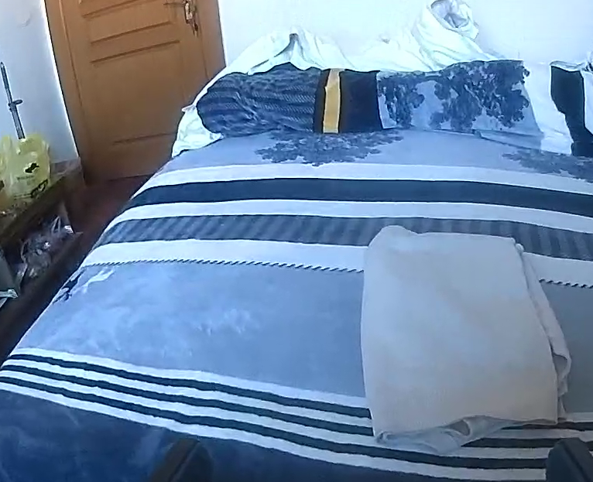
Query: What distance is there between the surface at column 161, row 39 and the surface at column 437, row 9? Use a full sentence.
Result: A straight line from the surface at column 161, row 39 to the surface at column 437, row 9 would be 4.6 feet long.
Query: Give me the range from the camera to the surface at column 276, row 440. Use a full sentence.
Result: The z-distance from the camera to the surface at column 276, row 440 is 1.5 feet.
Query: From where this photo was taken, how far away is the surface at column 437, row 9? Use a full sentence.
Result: In camera coordinates, the surface at column 437, row 9 has a depth of 4.4 feet.
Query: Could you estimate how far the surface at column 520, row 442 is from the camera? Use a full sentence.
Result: In camera coordinates, the surface at column 520, row 442 has a depth of 1.3 feet.
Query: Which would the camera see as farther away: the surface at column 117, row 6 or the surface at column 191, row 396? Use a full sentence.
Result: Of the surface at column 117, row 6 and the surface at column 191, row 396, the camera is farther from the surface at column 117, row 6.
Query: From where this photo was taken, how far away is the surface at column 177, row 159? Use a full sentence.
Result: The depth of the surface at column 177, row 159 is 4.2 feet.
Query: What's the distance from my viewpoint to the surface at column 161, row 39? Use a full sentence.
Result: Measured from the camera, the surface at column 161, row 39 is 7.1 feet away.
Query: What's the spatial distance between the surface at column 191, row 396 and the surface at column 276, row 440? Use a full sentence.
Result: The estimated distance from the surface at column 276, row 440 to the surface at column 191, row 396 is 0.4 feet.
